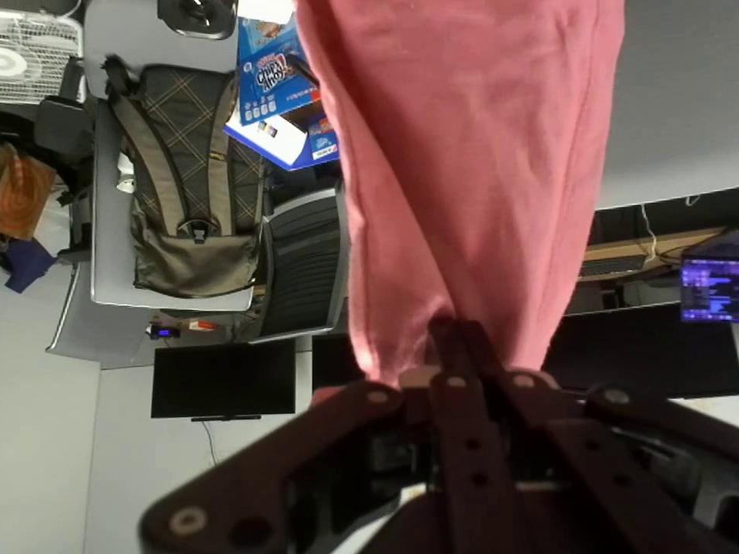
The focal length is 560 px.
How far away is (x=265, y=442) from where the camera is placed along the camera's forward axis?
4.08 inches

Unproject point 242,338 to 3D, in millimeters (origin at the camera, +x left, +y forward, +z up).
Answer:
(693, 3043, -337)

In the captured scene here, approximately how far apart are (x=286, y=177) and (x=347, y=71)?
2135 mm

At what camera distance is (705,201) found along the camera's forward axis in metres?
2.005

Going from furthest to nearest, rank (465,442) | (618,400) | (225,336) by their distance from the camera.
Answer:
(225,336) > (618,400) > (465,442)

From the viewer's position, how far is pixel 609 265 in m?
2.174

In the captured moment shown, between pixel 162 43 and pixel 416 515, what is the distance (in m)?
1.408

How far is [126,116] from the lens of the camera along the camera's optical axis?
137.3 cm

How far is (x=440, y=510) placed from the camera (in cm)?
8.7

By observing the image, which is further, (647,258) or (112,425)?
(112,425)

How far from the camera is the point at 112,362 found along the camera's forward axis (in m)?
2.403

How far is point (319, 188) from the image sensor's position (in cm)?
221.3

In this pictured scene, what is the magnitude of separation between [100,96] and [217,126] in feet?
1.067

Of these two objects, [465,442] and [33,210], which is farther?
[33,210]

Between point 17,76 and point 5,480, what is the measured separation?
2177 millimetres

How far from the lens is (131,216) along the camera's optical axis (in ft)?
4.896

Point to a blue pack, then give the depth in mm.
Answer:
(275, 70), 811 mm

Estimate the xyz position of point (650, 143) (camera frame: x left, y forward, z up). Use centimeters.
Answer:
(-43.8, 89.5, 20.9)
